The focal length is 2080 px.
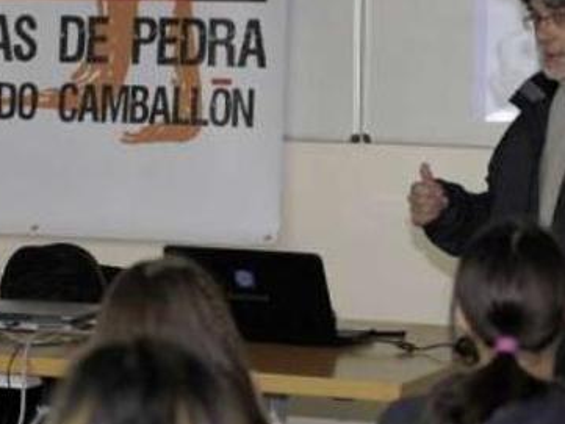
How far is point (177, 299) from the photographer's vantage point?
292 cm

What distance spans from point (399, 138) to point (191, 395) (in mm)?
4351

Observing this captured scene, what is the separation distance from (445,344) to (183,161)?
1.86m

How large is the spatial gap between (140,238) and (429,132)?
3.28 ft

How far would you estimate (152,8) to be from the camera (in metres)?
6.45

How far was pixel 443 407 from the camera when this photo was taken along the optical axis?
3.09 meters

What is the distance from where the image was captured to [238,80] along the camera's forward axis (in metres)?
6.36

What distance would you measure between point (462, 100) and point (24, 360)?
83.2 inches

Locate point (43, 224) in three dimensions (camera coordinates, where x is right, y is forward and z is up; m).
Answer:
(-0.77, 6.66, -0.04)

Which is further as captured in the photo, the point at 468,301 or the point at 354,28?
the point at 354,28

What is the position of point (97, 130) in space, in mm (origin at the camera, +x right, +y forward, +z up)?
(-582, 6554, 256)

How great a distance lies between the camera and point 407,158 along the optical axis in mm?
6221

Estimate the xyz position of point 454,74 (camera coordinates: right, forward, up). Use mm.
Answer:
(507, 6127, 405)

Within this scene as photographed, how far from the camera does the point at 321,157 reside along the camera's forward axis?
6327 millimetres

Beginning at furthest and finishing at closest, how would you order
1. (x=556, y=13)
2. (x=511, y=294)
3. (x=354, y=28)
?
(x=354, y=28)
(x=556, y=13)
(x=511, y=294)

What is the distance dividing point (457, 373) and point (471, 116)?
303 cm

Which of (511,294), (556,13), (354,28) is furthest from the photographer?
(354,28)

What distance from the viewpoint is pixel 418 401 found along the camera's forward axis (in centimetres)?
317

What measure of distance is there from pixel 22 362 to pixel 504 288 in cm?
156

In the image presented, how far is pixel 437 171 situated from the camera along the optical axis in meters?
6.20

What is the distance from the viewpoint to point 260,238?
6.37 meters

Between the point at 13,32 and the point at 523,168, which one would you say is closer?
the point at 523,168

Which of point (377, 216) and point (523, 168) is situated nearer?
point (523, 168)
